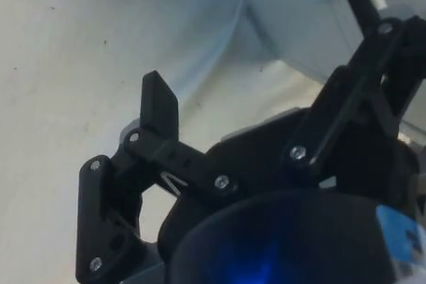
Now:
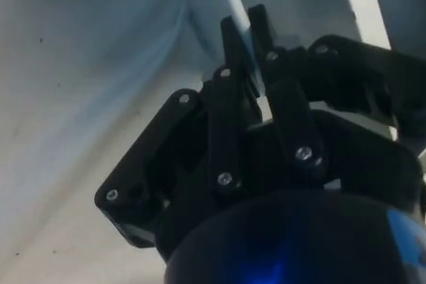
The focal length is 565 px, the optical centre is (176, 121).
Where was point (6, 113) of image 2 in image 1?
[75, 110]
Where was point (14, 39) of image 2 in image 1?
[80, 42]
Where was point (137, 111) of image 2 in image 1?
[198, 104]
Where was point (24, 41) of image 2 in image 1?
[90, 43]
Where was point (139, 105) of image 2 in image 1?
[199, 98]
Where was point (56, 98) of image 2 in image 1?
[121, 95]
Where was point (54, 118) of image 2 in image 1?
[120, 113]
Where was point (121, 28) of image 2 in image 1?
[180, 25]
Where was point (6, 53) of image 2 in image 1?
[73, 55]
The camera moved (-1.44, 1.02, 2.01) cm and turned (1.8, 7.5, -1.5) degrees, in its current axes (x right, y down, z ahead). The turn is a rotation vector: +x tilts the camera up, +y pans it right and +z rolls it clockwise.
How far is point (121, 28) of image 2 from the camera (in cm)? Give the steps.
In image 1: (180, 25)
Lens distortion: small
Without the rotation = (180, 25) rotated by (-1.8, -7.5, 1.5) degrees = (108, 42)
Shift in y = 42 - 28 = 14 px
Pixels from centre = 42 - 121 = -79 px
Depth = (focal length * move down - pixels from centre * move ahead) / shift = (565 * 1.02 - (-79) * 2.01) / 14 = (576.3 - (-158.79)) / 14 = 735.09 / 14 = 52.5 cm
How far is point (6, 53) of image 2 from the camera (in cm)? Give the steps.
In image 1: (73, 55)
Lens distortion: small
Without the rotation = (73, 55) rotated by (-1.8, -7.5, 1.5) degrees = (-4, 67)
Shift in y = 67 - 53 = 14 px
Pixels from centre = 67 - 121 = -54 px
Depth = (focal length * move down - pixels from centre * move ahead) / shift = (565 * 1.02 - (-54) * 2.01) / 14 = (576.3 - (-108.54)) / 14 = 684.84 / 14 = 48.9 cm
